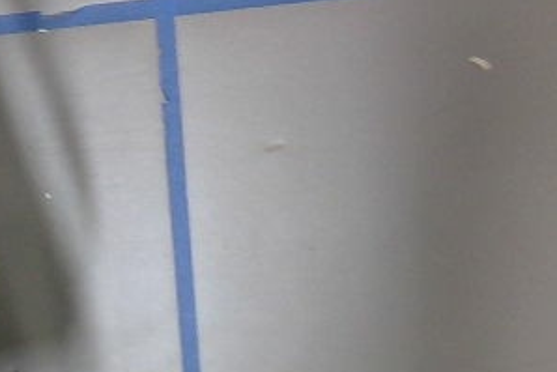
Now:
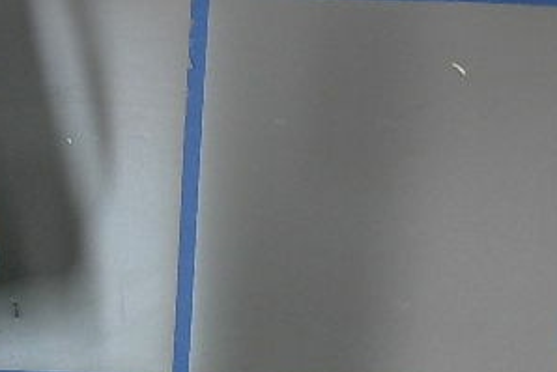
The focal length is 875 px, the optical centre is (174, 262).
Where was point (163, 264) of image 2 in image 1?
[163, 318]
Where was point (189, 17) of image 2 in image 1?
[156, 47]
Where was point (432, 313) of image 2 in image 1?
[481, 354]
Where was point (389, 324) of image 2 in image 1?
[430, 370]
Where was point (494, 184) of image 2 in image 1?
[539, 197]
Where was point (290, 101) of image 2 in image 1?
[280, 127]
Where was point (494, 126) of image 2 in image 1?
[530, 129]
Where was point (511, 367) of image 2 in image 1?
out of view
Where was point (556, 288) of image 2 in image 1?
out of view
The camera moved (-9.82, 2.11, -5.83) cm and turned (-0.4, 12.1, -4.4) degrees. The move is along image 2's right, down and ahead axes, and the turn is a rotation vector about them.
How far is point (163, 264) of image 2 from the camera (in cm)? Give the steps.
Match in image 1: (163, 318)
Lens distortion: small
Corrected for the turn = (163, 318) rotated by (0.4, -12.1, 4.4) degrees = (-29, 305)
Shift in x = -29 - 163 = -192 px
Pixels from centre = -29 - 174 = -203 px
Depth = (focal length · move right - pixels from centre · move ahead) / shift = (875 · (-9.82) - (-203) · (-5.83)) / (-192) = (-8592.5 - 1183.49) / (-192) = -9775.99 / (-192) = 50.9 cm
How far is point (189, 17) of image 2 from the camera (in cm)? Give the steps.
Match in image 1: (156, 47)
Lens distortion: small
Corrected for the turn = (156, 47) rotated by (0.4, -12.1, 4.4) degrees = (-15, 27)
Shift in x = -15 - 189 = -204 px
Pixels from centre = -15 - 174 = -189 px
Depth = (focal length · move right - pixels from centre · move ahead) / shift = (875 · (-9.82) - (-189) · (-5.83)) / (-204) = (-8592.5 - 1101.87) / (-204) = -9694.37 / (-204) = 47.5 cm
